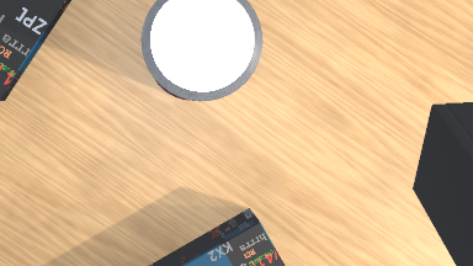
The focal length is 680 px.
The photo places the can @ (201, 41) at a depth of 12 inches.
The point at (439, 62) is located 15 inches from the end effector's fingertips.
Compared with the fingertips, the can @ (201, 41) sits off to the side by 1 inch to the right.
